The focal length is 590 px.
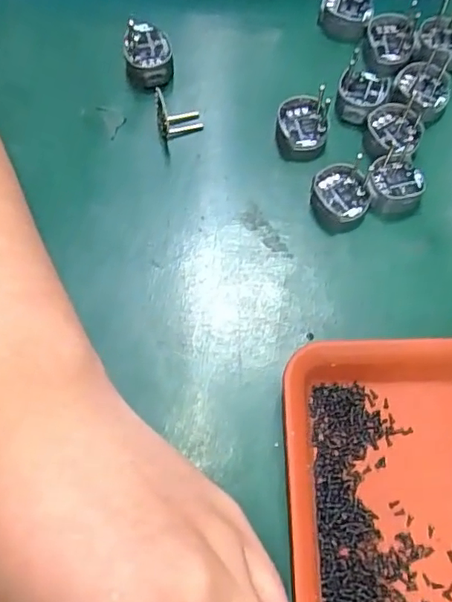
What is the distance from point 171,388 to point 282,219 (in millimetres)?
98

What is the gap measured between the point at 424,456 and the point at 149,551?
0.13 m

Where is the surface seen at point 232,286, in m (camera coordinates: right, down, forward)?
(0.003, -0.007, 0.271)

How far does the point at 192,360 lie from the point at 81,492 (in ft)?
0.30

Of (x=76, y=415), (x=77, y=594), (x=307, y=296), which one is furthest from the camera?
(x=307, y=296)

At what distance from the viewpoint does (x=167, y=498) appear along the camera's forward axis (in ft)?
0.62

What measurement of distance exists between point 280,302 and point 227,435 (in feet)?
0.22

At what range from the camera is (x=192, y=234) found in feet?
0.93

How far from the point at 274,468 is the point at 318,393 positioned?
1.44 inches

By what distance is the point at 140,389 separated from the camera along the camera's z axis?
0.823 feet

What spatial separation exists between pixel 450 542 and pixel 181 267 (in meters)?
0.16

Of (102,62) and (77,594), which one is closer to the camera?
(77,594)

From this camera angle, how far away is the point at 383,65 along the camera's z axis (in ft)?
1.03

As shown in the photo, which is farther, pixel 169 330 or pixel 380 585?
pixel 169 330

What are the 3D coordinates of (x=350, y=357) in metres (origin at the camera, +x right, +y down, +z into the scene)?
(0.051, 0.023, 0.240)

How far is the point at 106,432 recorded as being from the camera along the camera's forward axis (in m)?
0.20

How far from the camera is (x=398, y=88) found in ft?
0.99

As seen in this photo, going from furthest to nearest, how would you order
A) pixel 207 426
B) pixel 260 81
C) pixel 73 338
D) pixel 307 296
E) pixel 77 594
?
pixel 260 81
pixel 307 296
pixel 207 426
pixel 73 338
pixel 77 594

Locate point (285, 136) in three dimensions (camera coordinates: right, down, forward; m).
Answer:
(0.030, -0.081, 0.294)

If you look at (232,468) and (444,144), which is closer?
(232,468)

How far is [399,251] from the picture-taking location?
28.6 cm

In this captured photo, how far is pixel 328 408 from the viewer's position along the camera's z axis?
246mm

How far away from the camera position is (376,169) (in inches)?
11.27
